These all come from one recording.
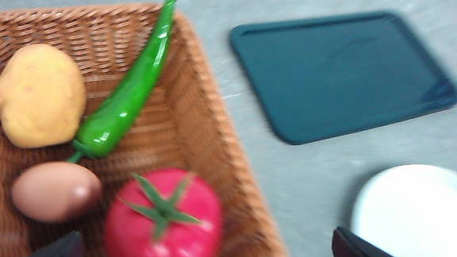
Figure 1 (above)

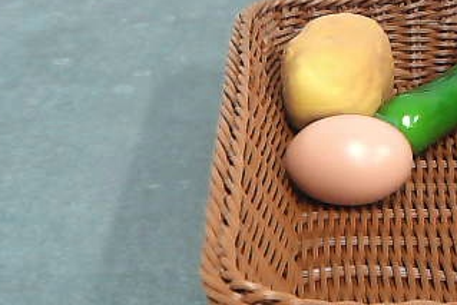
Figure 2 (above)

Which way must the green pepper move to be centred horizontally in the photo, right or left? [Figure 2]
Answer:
Left
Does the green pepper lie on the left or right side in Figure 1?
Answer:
Left
